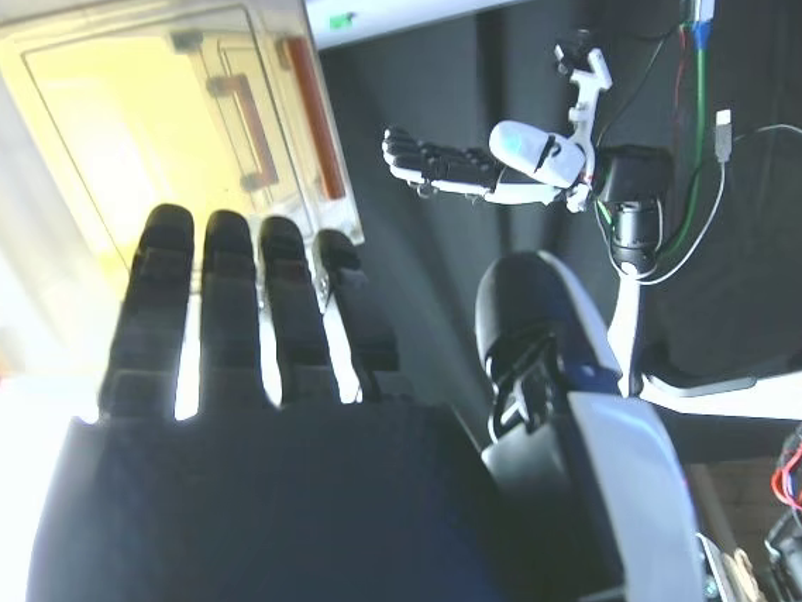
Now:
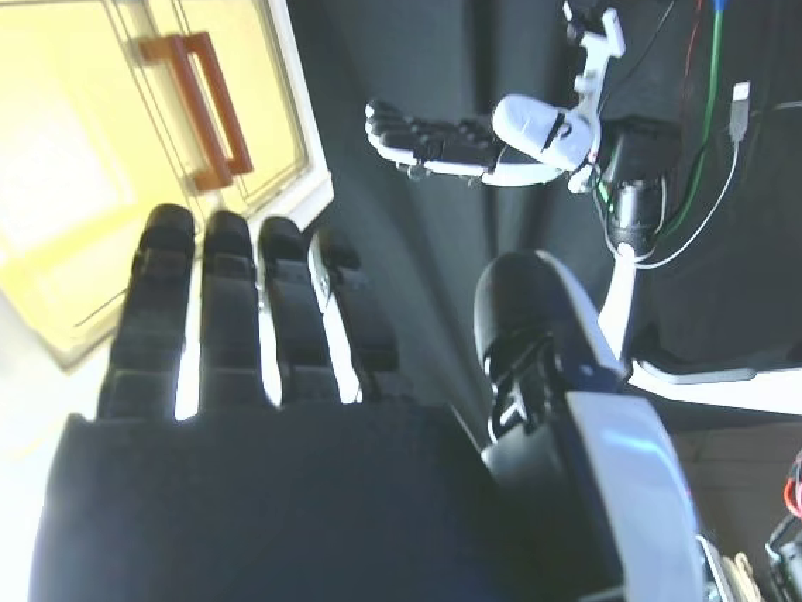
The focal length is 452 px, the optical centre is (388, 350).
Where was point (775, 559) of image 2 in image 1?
[775, 555]
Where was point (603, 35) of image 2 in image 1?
[591, 72]
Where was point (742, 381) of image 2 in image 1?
[743, 389]
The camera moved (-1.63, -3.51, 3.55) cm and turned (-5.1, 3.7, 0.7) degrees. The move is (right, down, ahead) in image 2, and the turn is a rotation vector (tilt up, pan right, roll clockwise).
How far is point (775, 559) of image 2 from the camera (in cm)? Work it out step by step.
Same point in image 1: (775, 555)
Lens distortion: too large to triangulate
Depth by eye ≈ 32.3 cm
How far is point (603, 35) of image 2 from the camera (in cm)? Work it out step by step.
Same point in image 1: (591, 72)
Lens distortion: too large to triangulate
Depth by eye ≈ 32.1 cm
